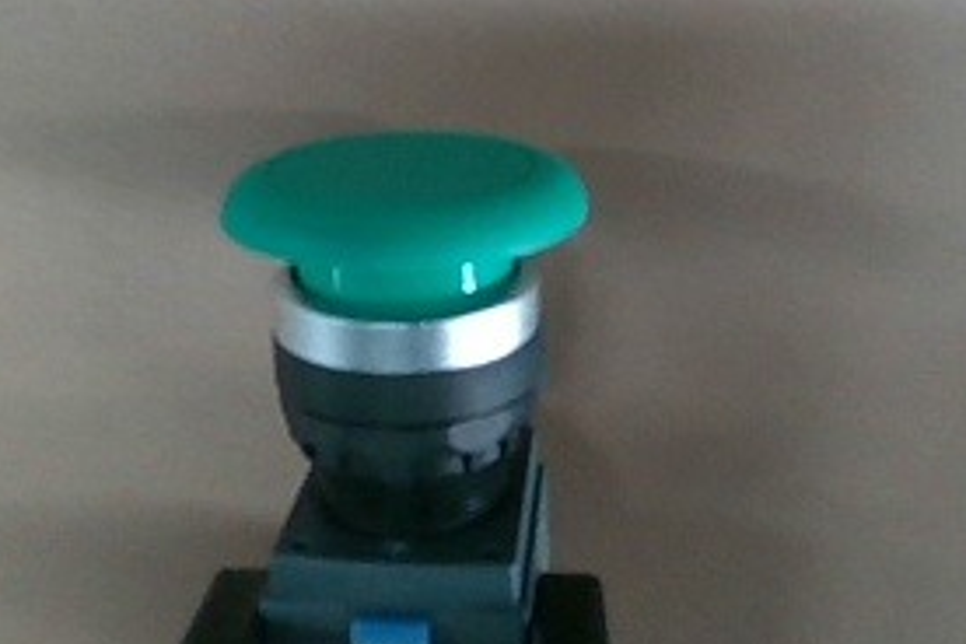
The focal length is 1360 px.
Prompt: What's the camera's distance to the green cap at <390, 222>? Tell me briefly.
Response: The distance between the lens and the green cap at <390, 222> is 135 millimeters.

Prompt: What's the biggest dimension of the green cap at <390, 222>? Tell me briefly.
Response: Tip to tip, the green cap at <390, 222> measures about 37 millimeters.

